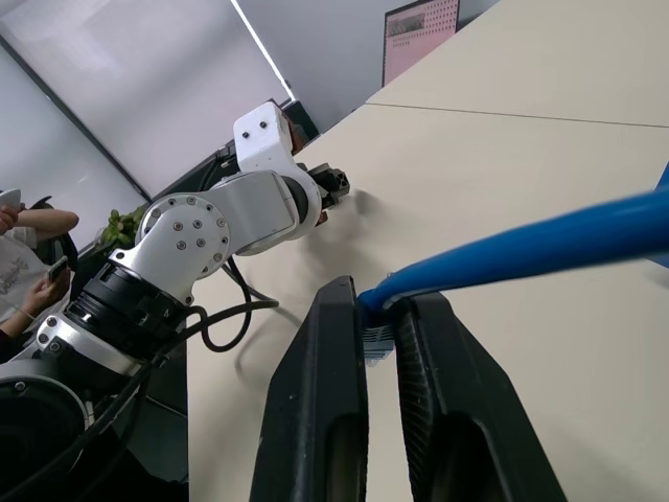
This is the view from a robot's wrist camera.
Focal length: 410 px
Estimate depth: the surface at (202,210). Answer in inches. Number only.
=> 10.5
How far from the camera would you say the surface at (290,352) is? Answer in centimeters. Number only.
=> 7.1
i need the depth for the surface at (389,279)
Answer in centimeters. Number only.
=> 7.5
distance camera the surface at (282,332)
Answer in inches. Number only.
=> 13.1
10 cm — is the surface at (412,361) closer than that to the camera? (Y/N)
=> Y.
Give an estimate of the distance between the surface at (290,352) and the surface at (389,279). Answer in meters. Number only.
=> 0.022
